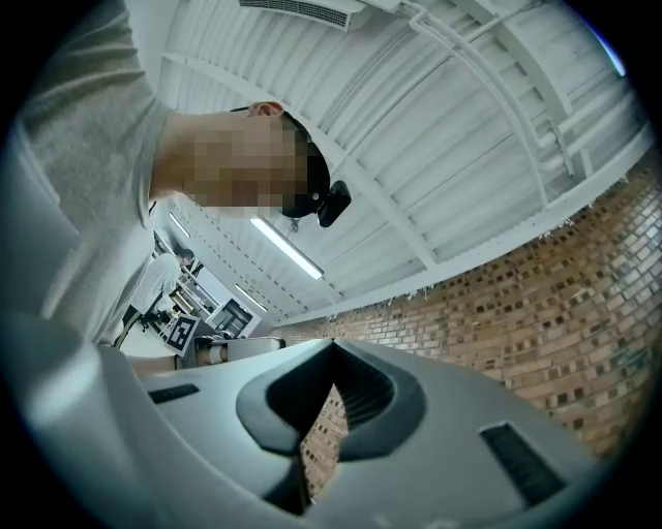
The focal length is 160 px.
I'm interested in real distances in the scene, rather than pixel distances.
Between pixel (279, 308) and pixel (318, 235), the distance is 3.62 meters.
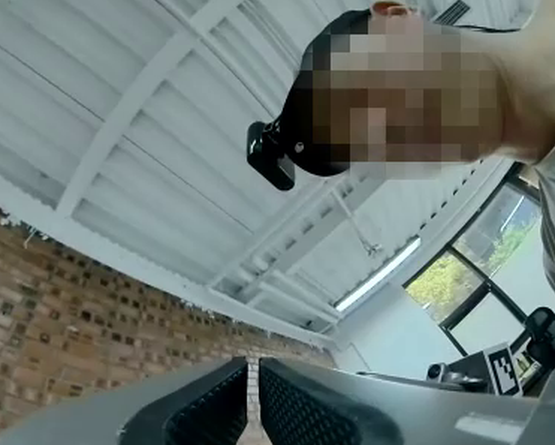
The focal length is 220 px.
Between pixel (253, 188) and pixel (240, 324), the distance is 1.09 meters.
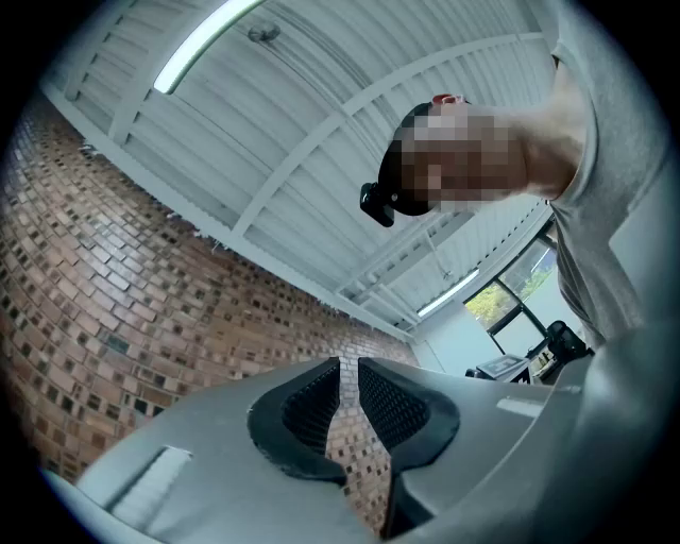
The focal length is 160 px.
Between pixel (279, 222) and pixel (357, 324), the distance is 1.38 meters.
